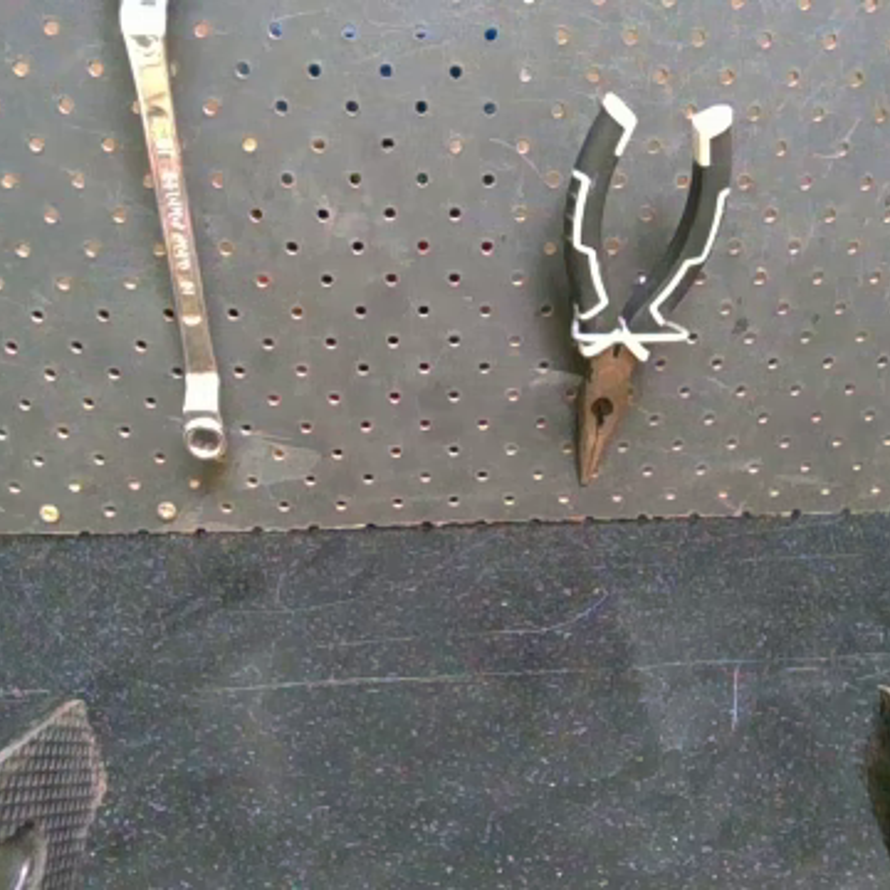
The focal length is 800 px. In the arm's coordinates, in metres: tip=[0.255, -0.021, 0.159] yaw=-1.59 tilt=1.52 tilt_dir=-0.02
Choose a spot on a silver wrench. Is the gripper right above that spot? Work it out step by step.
Silver wrench: pixel (174, 236)
Spot straight below the gripper: below the picture
Error right in the picture: about -0.125 m
Error up in the picture: about 0.230 m
Picture right, in the arm's axes = (cos(yaw), sin(yaw)) = (cos(-1.59), sin(-1.59)) = (-0.019, -1.000)
Picture up, in the arm's axes = (-sin(yaw), cos(yaw)) = (1.000, -0.019)
Move = error right * picture right + error up * picture up = -0.125 * (-0.019, -1.000) + 0.230 * (1.000, -0.019) = (0.232, 0.121) m
Target = tip + move = (0.255, -0.021) + (0.232, 0.121) = (0.487, 0.100) m
Length of the move = sqrt(0.232^2 + 0.121^2) = 0.262 m
Lined up (within 0.02 m)? 0.262 >= 0.02, so no
